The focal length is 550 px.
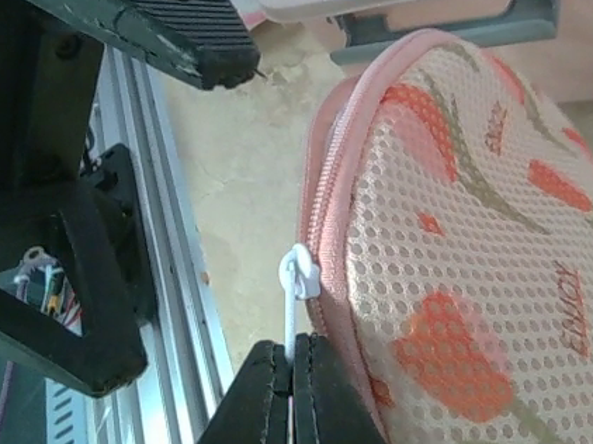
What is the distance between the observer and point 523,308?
11.6cm

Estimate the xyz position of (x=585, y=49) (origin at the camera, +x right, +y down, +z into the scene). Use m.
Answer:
(0.147, -0.088, 0.275)

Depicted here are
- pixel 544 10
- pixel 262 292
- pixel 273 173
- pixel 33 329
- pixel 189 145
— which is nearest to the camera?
pixel 33 329

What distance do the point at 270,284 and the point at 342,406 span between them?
32.5 centimetres

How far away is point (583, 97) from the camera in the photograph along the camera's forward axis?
323 millimetres

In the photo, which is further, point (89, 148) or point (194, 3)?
point (89, 148)

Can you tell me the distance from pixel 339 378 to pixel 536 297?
63 millimetres

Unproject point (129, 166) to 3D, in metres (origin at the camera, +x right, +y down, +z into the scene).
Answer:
(-0.157, -0.053, 0.516)

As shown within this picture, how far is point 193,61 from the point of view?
0.08 meters

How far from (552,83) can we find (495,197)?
223 mm

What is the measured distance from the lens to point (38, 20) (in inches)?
5.24

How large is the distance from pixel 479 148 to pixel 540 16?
0.14 metres

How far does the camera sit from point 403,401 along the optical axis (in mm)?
96

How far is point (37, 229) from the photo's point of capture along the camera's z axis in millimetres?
157

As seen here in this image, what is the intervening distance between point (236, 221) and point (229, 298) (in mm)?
62

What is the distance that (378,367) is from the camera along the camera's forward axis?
9.5 centimetres

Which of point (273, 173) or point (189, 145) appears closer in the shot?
point (273, 173)

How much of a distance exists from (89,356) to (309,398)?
0.227 feet

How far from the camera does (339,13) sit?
0.894ft

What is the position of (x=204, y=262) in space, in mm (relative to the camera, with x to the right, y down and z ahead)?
(-72, 31, 434)

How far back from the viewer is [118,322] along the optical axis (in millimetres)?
135

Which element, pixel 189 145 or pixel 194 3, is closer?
pixel 194 3

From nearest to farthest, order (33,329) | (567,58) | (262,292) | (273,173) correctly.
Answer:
(33,329), (567,58), (262,292), (273,173)
